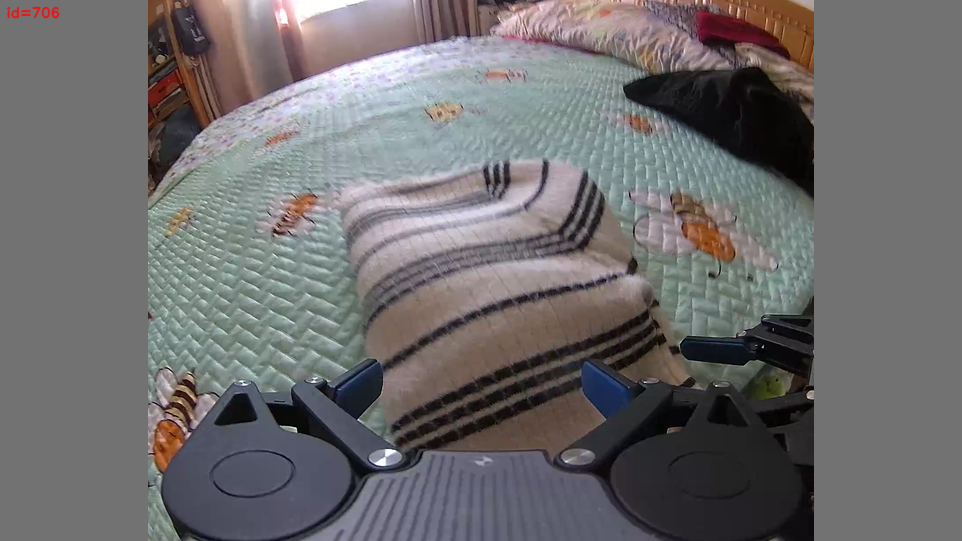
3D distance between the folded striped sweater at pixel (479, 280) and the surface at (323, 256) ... 0.200 meters
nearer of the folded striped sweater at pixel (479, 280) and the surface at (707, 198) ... The folded striped sweater at pixel (479, 280)
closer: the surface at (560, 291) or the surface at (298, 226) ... The surface at (560, 291)
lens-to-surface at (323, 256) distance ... 0.314 meters
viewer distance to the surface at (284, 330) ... 0.251 meters
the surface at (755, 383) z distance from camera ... 0.193 meters
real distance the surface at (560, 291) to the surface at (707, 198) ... 0.309 meters
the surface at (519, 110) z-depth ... 0.552 meters
